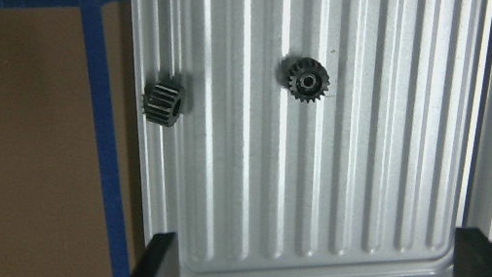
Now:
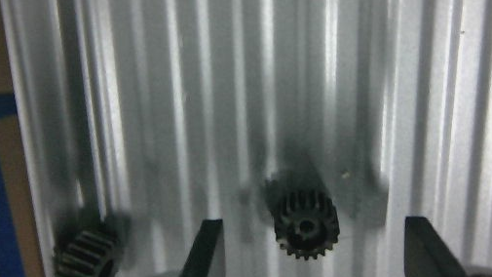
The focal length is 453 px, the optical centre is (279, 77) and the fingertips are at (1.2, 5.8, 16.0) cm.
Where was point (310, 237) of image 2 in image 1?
[310, 88]
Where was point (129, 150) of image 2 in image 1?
[193, 29]
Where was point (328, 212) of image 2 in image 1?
[323, 72]
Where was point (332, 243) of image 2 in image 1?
[324, 91]
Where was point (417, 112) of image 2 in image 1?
[380, 9]
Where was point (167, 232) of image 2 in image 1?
[214, 87]
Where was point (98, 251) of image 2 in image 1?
[172, 94]
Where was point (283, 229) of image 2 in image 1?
[294, 81]
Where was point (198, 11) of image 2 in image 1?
out of view
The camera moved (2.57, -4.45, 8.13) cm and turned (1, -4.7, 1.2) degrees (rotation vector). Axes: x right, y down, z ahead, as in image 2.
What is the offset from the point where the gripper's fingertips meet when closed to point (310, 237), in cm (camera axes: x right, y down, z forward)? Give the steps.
In image 1: (310, 88)
Lens distortion: small
Corrected for the turn = (310, 88) rotated by (-1, 4.7, -1.2) degrees = (348, 95)
Disparity in y = 95 − 237 = -142 px
Pixels from centre = 95 − 77 = 18 px
Depth = (focal length × move down − pixels from centre × move ahead) ÷ disparity = (453 × (-4.45) − 18 × 8.13) ÷ (-142) = (-2015.85 − 146.34) ÷ (-142) = -2162.19 ÷ (-142) = 15.2 cm
Right of the camera = (x − centre x) × depth ÷ focal length = (310 − 279) × 15.2 ÷ 453 = 1.0 cm
Down from the camera = (y − centre y) × depth ÷ focal length = (237 − 77) × 15.2 ÷ 453 = 5.4 cm
From the fingertips = (right, down, depth) − fingertips = (1.0, 5.4, 15.2) − (1.2, 5.8, 16.0) = (-0.2, -0.4, -0.8) cm
Between the fingers? yes
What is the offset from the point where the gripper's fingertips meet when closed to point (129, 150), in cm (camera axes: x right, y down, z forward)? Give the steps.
In image 1: (193, 29)
Lens distortion: small
Corrected for the turn = (193, 29) rotated by (-1, 4.7, -1.2) degrees = (230, 39)
Disparity in y = 39 − 150 = -111 px
Pixels from centre = 39 − 77 = -38 px
Depth = (focal length × move down − pixels from centre × move ahead) ÷ disparity = (453 × (-4.45) − (-38) × 8.13) ÷ (-111) = (-2015.85 − (-308.94)) ÷ (-111) = -1706.91 ÷ (-111) = 15.4 cm
Right of the camera = (x − centre x) × depth ÷ focal length = (129 − 279) × 15.4 ÷ 453 = -5.1 cm
Down from the camera = (y − centre y) × depth ÷ focal length = (150 − 77) × 15.4 ÷ 453 = 2.5 cm
From the fingertips = (right, down, depth) − fingertips = (-5.1, 2.5, 15.4) − (1.2, 5.8, 16.0) = (-6.3, -3.3, -0.6) cm
Between the fingers? no
